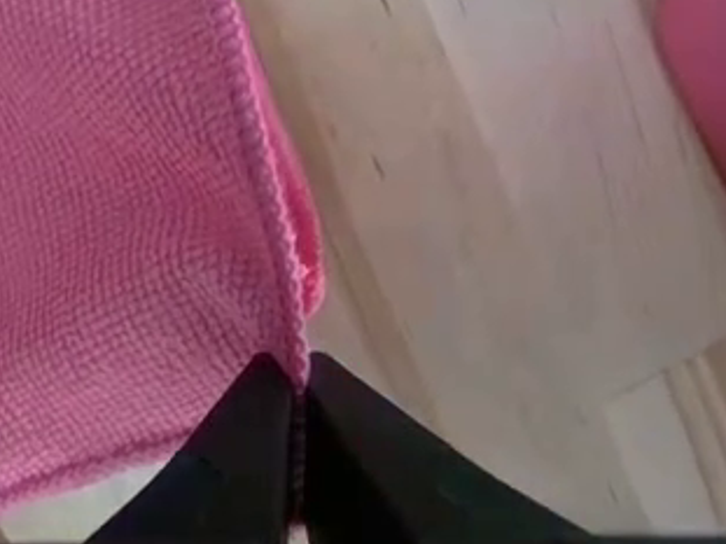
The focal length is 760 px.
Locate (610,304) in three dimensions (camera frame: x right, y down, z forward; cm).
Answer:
(5.5, 0.7, 18.6)

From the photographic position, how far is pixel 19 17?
129mm

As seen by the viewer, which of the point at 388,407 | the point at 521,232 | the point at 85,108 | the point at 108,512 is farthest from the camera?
the point at 521,232

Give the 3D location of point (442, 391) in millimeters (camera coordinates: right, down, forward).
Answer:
(17, 27, 176)

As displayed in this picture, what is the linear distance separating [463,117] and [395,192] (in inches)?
0.86

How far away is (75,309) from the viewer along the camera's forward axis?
0.137 m

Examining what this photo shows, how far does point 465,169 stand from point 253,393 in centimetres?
9.7

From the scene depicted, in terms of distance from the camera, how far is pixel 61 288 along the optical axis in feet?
0.448

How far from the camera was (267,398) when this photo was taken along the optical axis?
0.287ft

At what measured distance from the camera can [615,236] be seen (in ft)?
0.603

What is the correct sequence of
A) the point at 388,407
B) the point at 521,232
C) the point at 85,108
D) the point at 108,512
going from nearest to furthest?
the point at 388,407
the point at 85,108
the point at 108,512
the point at 521,232

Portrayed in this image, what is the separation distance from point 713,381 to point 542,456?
4.5 cm

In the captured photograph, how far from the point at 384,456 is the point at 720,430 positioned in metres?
0.151

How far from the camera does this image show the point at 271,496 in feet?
0.213

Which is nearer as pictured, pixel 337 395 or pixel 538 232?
pixel 337 395

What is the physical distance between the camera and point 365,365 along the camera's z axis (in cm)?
17.0

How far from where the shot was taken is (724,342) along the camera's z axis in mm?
196

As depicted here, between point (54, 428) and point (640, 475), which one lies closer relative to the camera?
point (54, 428)

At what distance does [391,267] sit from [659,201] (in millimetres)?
65

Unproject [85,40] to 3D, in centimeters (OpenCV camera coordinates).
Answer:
(-5.0, -4.2, 13.0)

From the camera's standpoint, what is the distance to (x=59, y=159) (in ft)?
0.442

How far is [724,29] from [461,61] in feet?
0.164

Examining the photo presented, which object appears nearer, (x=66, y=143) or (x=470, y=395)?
(x=66, y=143)
